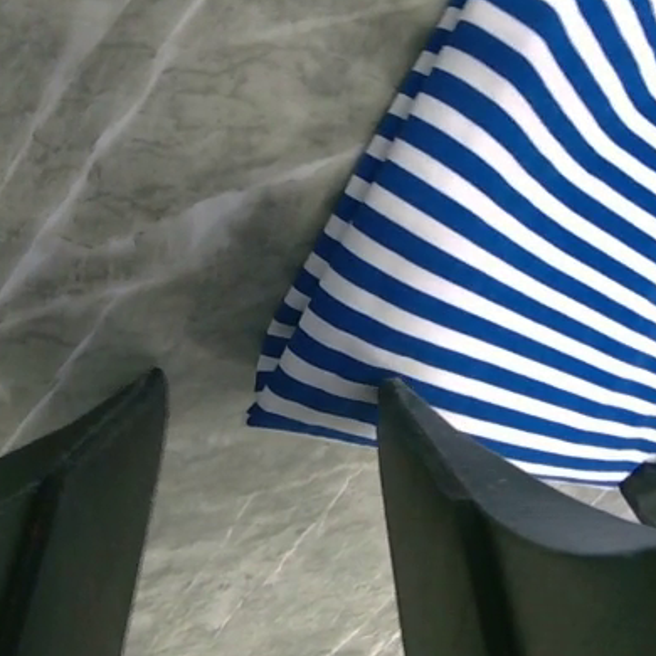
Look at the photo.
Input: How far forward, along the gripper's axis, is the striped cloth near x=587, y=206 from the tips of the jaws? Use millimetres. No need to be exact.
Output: 43 mm.
